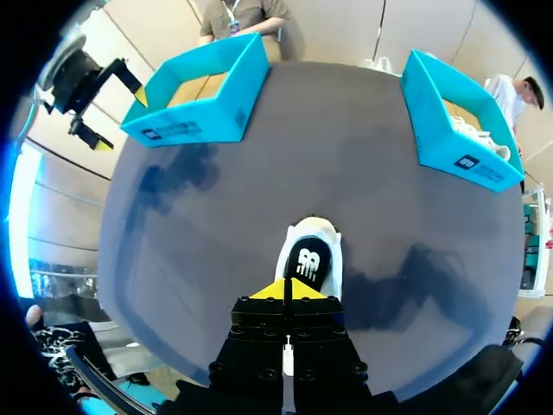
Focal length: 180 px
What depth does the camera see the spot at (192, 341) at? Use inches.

12.0

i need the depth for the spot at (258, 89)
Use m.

0.398

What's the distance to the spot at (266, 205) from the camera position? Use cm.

34.6

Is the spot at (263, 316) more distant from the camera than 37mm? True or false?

true

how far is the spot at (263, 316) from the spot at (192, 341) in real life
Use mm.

412

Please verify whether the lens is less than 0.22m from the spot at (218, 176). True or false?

false

